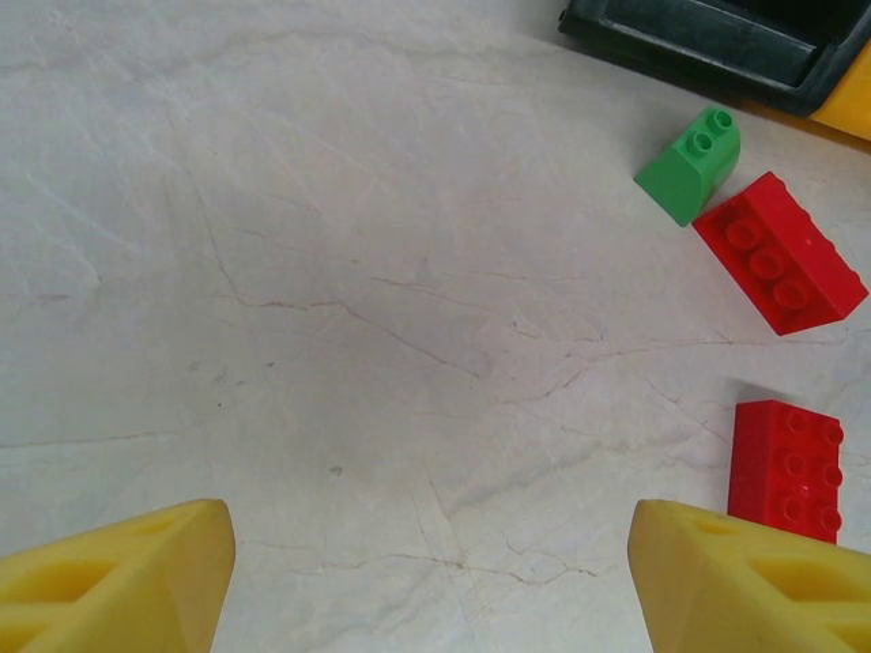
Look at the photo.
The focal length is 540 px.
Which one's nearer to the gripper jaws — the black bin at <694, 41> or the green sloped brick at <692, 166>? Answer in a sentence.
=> Weighing the black bin at <694, 41> against the green sloped brick at <692, 166>, the one closer to the hand is the green sloped brick.
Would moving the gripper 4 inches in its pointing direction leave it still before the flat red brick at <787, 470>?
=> No.
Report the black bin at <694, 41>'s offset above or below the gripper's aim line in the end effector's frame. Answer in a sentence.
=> For the arm to point straight at the black bin at <694, 41>, its up/down shift in the end effector's frame is 3.3 inches up.
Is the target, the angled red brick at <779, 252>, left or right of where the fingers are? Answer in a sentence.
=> From the hand's current position, the angled red brick at <779, 252> is to the right.
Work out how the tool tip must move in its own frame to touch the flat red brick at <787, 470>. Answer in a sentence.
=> The fingertips will meet the flat red brick at <787, 470> after a gripper-frame move of 5.2 inches right, 2.4 inches down and 3.3 inches forward.
